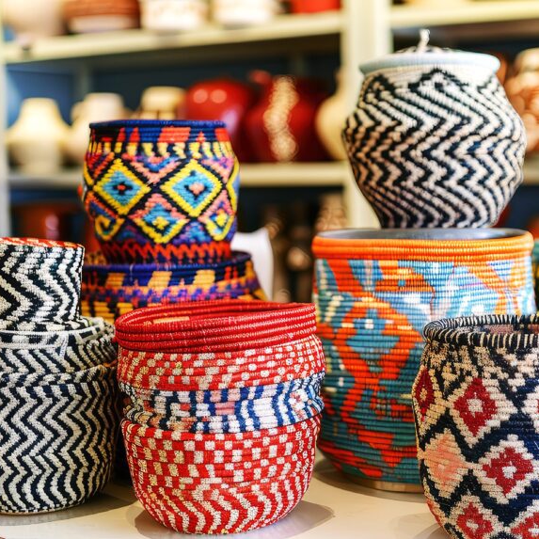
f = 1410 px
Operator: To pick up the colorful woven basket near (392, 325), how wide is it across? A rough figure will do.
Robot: 0.2 m
